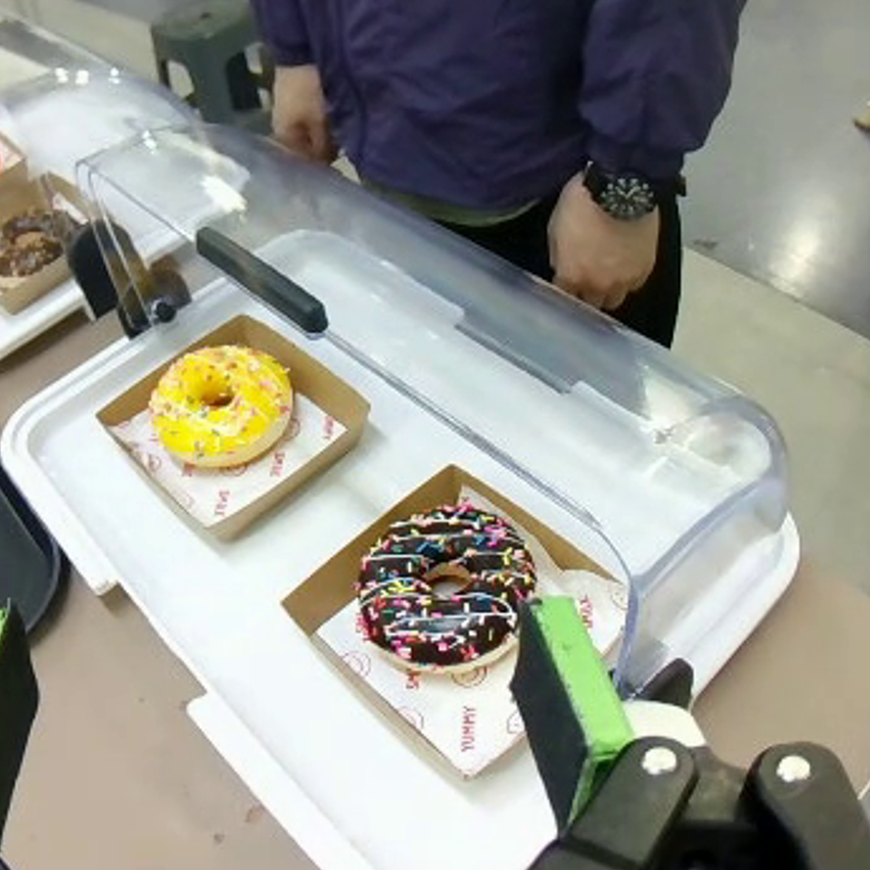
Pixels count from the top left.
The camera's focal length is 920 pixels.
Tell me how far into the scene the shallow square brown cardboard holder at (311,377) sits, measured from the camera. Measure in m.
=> 0.609 metres.
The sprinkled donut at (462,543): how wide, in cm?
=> 9.3 centimetres.
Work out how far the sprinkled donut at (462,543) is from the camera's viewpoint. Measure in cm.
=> 46.7 centimetres.
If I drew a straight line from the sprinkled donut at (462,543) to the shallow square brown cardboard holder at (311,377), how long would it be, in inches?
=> 7.2 inches.
